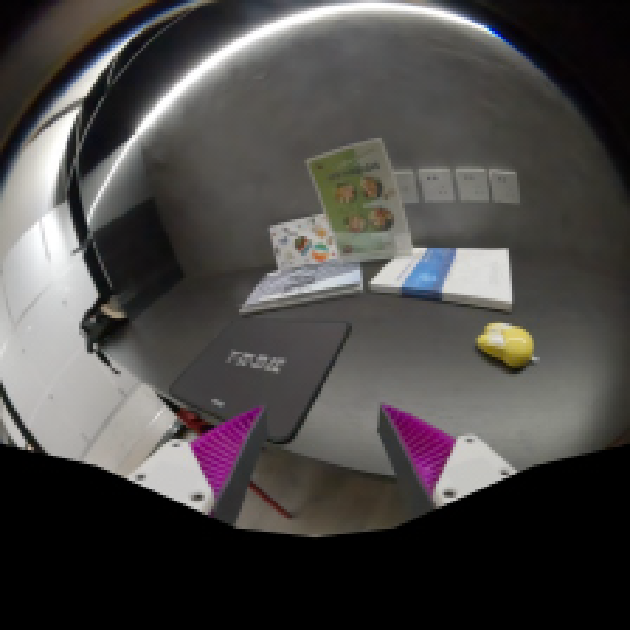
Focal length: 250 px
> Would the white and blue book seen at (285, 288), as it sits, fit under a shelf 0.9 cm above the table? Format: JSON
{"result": false}
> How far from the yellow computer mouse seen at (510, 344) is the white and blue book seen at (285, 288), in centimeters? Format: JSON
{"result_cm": 52.5}
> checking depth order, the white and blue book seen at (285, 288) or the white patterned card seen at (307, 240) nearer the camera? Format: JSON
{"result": "white and blue book"}
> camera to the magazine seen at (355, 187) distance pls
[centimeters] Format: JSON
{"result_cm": 55.1}
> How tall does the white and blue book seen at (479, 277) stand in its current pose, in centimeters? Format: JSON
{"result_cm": 3.2}
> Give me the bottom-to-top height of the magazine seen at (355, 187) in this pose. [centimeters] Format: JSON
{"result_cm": 30.5}
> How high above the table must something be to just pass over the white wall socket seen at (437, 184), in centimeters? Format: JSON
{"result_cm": 22.3}
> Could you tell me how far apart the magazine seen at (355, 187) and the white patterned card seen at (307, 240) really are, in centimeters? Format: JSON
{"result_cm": 24.2}
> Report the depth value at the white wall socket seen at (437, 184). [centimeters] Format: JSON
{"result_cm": 51.6}
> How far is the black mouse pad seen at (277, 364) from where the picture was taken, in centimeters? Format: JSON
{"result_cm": 39.9}
